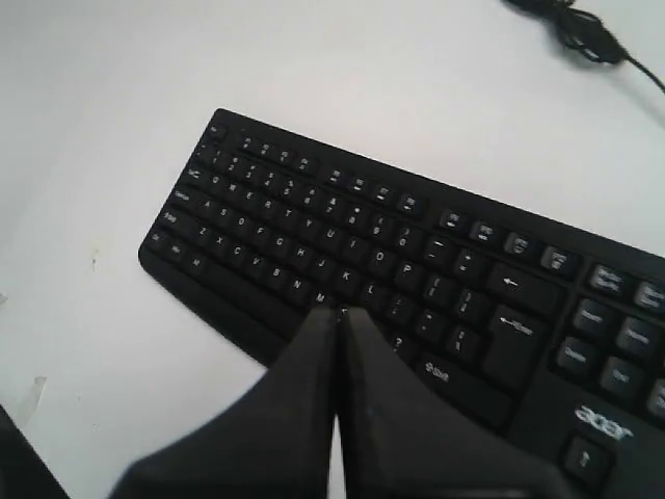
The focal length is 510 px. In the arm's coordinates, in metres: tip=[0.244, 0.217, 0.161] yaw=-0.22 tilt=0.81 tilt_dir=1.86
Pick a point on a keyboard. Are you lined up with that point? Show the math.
Keyboard: pixel (527, 317)
Spot straight below the gripper: (475, 393)
Error right in the image: about 0.028 m
Error up in the image: about 0.035 m
Image right, in the arm's axes = (cos(yaw), sin(yaw)) = (cos(-0.22), sin(-0.22)) = (0.976, -0.218)
Image up, in the arm's axes = (-sin(yaw), cos(yaw)) = (0.218, 0.976)
Move = error right * image right + error up * image up = 0.028 * (0.976, -0.218) + 0.035 * (0.218, 0.976) = (0.035, 0.028) m
Goal = tip + move = (0.244, 0.217) + (0.035, 0.028) = (0.279, 0.245) m
Length of the move = sqrt(0.035^2 + 0.028^2) = 0.045 m
Lined up (within 0.02 m)? 0.045 >= 0.02, so no
